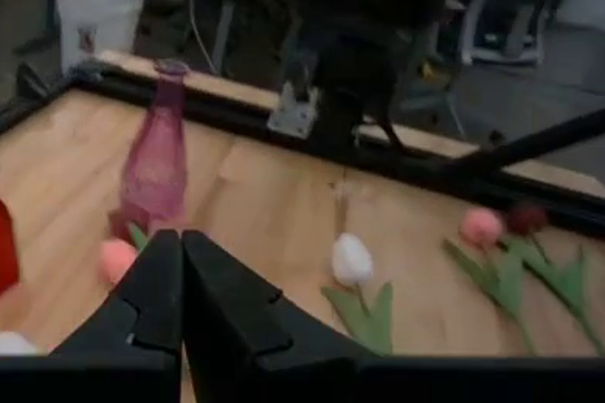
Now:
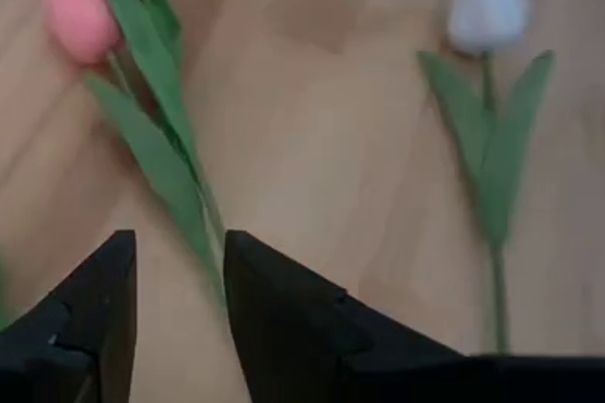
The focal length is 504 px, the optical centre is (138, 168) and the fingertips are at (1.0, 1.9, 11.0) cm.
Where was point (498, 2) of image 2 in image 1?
[355, 256]
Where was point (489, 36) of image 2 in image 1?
[356, 274]
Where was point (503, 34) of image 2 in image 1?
[363, 273]
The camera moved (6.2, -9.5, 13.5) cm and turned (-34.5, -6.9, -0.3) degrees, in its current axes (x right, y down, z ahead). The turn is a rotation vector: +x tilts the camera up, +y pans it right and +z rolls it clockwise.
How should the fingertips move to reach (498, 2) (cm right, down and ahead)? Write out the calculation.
Same point in image 1: (355, 256)
Lens distortion: small
Without the rotation = (355, 256) rotated by (34.5, 6.9, 0.3) degrees = (456, -66)
Shift in y = -66 - 2 = -68 px
Pixels from centre = -66 - 168 = -234 px
Depth = (focal length × move down - pixels from centre × move ahead) / shift = (504 × (-9.5) - (-234) × 13.5) / (-68) = (-4788 - (-3159)) / (-68) = -1629 / (-68) = 24.0 cm
Right of the camera ≈ 17.4 cm
Down from the camera ≈ -8.1 cm
Offset = (right, down, depth) - fingertips = (17.4, -8.1, 24.0) - (1.0, 1.9, 11.0) = (16.4, -10.0, 13.0) cm
Between the fingers? no
